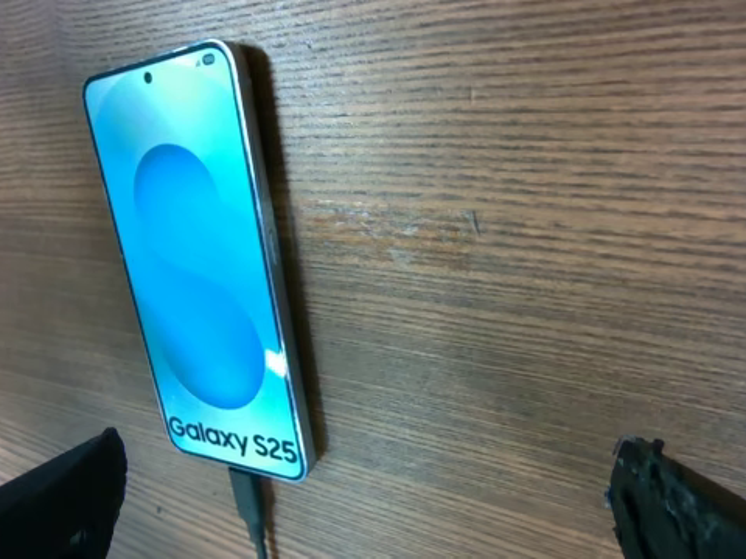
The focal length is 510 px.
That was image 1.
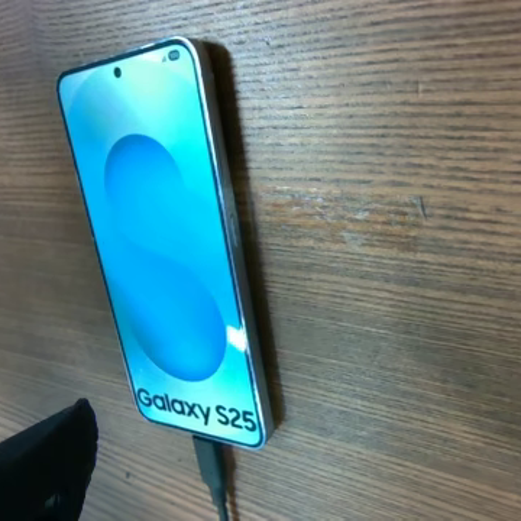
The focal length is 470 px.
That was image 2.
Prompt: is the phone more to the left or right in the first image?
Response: left

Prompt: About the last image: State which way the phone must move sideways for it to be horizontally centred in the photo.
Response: right

